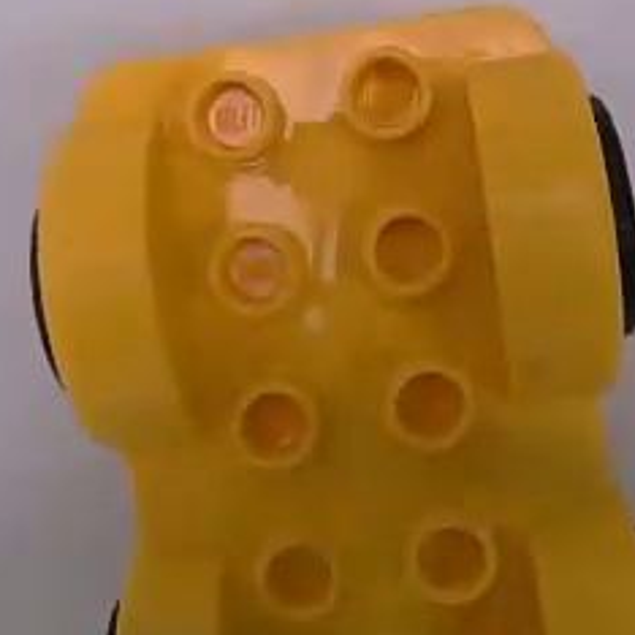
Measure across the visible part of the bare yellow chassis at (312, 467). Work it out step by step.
Real size ≈ 4.9 cm
Edge pixels: (131, 492), (604, 428)
Size in the image = sqrt((604 - 131)^2 + (492 - 428)^2) = 477 px
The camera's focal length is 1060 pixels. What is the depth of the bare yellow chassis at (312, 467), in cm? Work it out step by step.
Depth = focal length * real size / size in the image = 1060 * 4.9 / 477 = 10.9 cm
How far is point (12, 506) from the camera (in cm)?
13.6
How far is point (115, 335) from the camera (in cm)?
10.1
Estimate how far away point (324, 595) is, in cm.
10.8
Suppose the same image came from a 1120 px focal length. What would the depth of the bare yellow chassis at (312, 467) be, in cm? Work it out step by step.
Depth = focal length * real size / size in the image = 1120 * 4.9 / 477 = 11.5 cm
